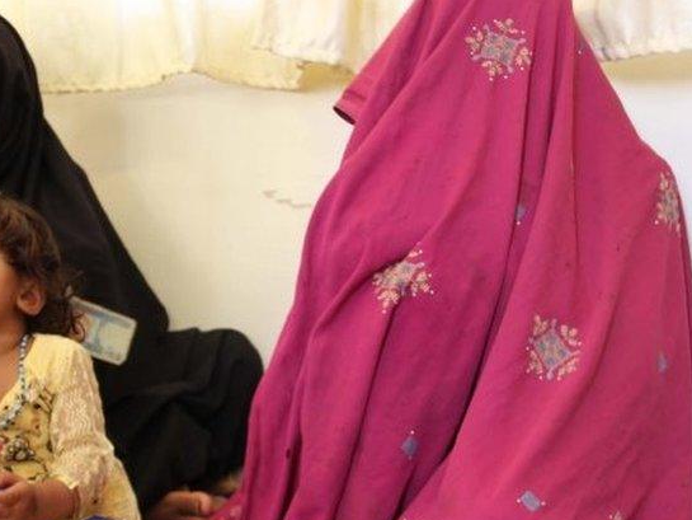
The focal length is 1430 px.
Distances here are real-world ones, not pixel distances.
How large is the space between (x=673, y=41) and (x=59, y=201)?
1020 mm

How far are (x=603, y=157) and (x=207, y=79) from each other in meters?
0.87

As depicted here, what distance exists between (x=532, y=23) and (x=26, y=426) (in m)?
0.89

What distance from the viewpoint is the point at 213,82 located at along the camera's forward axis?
103 inches

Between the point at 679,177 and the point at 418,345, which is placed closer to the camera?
the point at 418,345

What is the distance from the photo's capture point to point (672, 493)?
1918 millimetres

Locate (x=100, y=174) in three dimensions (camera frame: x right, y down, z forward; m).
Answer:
(-0.47, -0.16, 2.72)

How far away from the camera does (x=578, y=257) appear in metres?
1.97

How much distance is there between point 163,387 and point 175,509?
218 millimetres

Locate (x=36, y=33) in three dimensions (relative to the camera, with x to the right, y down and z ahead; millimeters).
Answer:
(-567, -414, 2595)

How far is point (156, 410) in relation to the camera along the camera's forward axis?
2.32 metres

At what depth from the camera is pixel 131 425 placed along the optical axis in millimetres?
2291

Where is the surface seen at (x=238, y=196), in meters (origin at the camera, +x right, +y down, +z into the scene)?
(-0.20, -0.12, 2.60)

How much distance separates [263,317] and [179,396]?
0.92 ft

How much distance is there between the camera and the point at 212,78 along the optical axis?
257 centimetres

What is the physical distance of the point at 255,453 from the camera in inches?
79.2

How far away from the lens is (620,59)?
7.28ft

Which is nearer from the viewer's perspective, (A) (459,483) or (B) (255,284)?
(A) (459,483)

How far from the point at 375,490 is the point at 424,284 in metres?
0.28

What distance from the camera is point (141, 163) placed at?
2.68 meters
